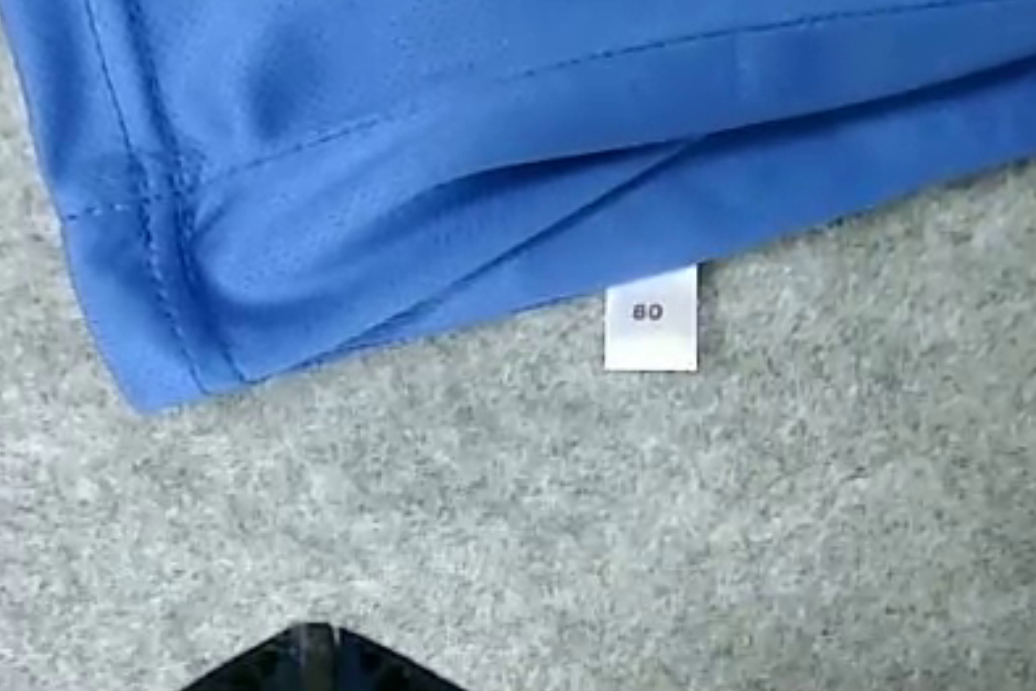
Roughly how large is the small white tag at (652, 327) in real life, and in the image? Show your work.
True size ~ 1.4 cm
Endpoints: (652, 279), (652, 369)
Size in pixels = 369 - 279 = 90 px
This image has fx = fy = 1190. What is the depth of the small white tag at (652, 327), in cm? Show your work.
Depth = focal length * true size / size in pixels = 1190 * 1.4 / 90 = 18.5 cm
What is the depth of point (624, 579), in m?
0.205
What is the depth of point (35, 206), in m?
0.188
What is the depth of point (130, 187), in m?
0.178
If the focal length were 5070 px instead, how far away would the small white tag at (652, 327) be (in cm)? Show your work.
Depth = focal length * true size / size in pixels = 5070 * 1.4 / 90 = 78.9 cm
